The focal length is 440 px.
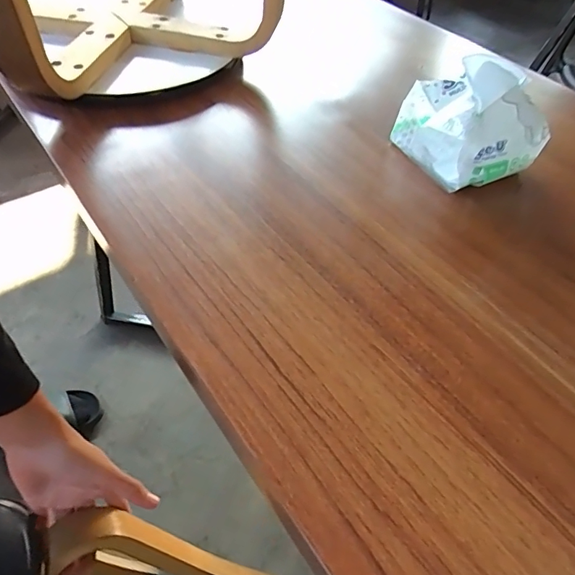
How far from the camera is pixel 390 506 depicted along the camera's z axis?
22.9cm

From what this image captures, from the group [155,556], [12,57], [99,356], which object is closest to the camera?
[12,57]

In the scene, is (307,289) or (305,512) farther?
(307,289)

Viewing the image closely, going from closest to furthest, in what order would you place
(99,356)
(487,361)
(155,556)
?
(487,361)
(155,556)
(99,356)

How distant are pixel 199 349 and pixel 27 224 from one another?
1.58 m

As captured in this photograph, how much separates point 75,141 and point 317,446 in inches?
14.27

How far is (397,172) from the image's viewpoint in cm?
42.5

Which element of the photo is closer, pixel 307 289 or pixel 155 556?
pixel 307 289

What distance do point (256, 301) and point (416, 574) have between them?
182 millimetres

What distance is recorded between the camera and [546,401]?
0.27m

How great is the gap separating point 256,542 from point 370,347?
0.78 m

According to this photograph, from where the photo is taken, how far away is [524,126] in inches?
15.24

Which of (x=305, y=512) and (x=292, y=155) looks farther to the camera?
(x=292, y=155)

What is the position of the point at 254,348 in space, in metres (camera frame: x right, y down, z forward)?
(-0.022, 0.040, 0.285)

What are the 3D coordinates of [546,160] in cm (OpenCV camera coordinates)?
(27.0, -13.3, 45.5)

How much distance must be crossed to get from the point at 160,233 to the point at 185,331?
0.10 metres

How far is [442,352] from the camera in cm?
29.0

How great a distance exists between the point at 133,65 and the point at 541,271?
49.6 cm

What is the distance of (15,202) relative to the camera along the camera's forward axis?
154.5cm

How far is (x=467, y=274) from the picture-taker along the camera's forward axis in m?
0.34

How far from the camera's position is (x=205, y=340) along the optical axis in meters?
0.28

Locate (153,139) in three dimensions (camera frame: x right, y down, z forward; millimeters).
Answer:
(-134, -147, 435)

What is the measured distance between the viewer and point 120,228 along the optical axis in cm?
34.6
